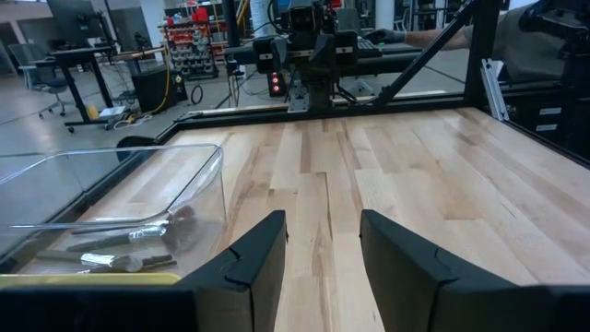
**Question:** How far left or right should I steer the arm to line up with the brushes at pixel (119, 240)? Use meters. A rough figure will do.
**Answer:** 0.23 m to the left.

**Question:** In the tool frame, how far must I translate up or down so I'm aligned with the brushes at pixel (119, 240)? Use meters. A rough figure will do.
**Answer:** 0.15 m down.

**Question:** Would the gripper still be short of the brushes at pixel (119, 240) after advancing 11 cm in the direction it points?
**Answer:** Yes.

